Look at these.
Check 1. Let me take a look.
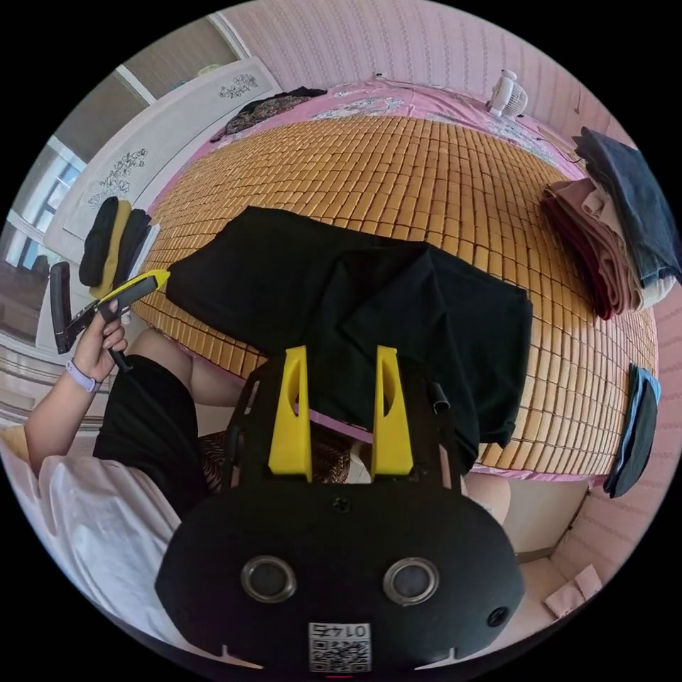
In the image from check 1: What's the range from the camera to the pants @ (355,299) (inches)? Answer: 10.1 inches
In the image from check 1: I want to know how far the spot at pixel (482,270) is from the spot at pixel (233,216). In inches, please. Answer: 20.2 inches
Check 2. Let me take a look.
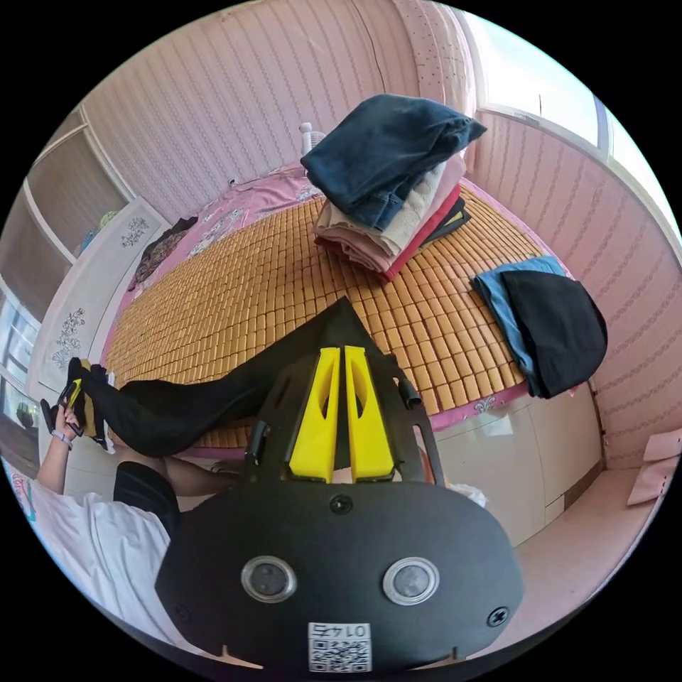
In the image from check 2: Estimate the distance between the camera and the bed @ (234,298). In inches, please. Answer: 20.9 inches
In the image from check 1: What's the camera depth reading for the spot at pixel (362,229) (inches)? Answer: 11.2 inches
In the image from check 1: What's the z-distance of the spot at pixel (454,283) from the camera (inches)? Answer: 9.1 inches
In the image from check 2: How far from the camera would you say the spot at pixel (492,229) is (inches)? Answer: 17.2 inches
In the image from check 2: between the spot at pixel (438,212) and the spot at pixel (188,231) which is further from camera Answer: the spot at pixel (188,231)
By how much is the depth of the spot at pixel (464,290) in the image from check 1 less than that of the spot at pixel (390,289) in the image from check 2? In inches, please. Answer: 7.2 inches
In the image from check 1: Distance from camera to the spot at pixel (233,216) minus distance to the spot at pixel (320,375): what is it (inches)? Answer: 4.9 inches
